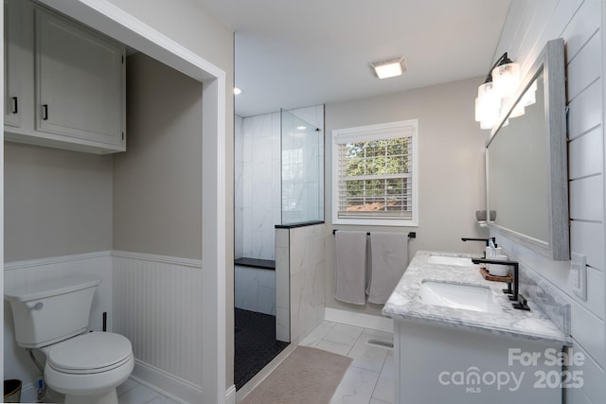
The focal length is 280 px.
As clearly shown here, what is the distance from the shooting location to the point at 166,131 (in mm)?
2021

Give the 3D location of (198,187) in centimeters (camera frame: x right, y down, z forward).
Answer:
(-69, -9, 185)

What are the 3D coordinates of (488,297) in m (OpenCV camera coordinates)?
(0.97, 0.50, 1.47)

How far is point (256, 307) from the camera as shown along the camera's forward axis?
3359 millimetres

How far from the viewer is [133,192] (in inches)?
86.6

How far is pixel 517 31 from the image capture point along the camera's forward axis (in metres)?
1.50

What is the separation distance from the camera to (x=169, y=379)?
1927mm

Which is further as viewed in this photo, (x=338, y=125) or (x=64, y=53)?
(x=338, y=125)

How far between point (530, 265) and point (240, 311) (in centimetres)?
294

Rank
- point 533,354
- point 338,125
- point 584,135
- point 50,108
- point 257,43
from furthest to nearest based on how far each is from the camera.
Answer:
point 338,125
point 257,43
point 50,108
point 533,354
point 584,135

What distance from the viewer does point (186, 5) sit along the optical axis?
152 cm

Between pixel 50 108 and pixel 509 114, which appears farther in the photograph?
pixel 50 108

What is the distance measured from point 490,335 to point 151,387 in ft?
7.12

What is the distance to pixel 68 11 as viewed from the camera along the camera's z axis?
1.11 metres

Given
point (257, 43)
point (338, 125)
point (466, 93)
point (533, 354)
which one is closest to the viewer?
point (533, 354)

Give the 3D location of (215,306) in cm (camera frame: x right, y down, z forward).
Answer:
(-53, 64, 172)

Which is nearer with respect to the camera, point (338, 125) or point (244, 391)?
point (244, 391)

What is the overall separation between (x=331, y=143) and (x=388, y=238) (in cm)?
123

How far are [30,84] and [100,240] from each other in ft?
3.87

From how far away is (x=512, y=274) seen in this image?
4.77ft

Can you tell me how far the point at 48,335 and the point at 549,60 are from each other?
2.83 metres

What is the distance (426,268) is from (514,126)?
39.6 inches

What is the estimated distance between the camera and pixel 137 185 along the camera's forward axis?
217 centimetres
